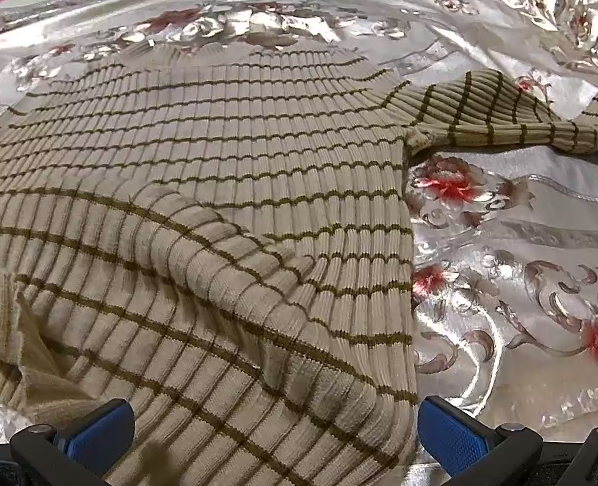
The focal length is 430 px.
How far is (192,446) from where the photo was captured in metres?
0.159

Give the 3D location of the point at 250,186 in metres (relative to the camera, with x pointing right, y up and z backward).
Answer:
(-0.030, 0.036, -0.276)

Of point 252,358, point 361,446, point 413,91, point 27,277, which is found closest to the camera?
point 361,446

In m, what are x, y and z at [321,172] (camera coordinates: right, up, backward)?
(0.015, 0.046, -0.283)

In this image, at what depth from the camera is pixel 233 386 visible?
17.4cm

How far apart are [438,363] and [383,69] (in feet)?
0.992

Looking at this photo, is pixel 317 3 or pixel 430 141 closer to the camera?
pixel 430 141

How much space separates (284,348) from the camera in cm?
16.0

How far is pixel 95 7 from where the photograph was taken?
0.624 m

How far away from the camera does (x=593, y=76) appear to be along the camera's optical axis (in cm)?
43.5

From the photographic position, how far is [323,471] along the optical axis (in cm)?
15.5

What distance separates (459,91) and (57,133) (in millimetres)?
337

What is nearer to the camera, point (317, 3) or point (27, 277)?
point (27, 277)

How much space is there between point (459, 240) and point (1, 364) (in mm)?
262

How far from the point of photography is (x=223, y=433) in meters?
0.163

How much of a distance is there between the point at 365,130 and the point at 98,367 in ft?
0.789

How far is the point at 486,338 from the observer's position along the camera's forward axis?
0.195 m

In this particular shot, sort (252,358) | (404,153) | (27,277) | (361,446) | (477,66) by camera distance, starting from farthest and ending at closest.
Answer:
(477,66) > (404,153) > (27,277) > (252,358) > (361,446)

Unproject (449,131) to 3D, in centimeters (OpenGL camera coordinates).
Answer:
(11.0, 8.3, -30.3)

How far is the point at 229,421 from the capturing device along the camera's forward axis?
167 millimetres

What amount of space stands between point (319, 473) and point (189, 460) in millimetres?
53

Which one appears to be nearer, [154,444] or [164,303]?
[154,444]

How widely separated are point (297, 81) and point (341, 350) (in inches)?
11.11
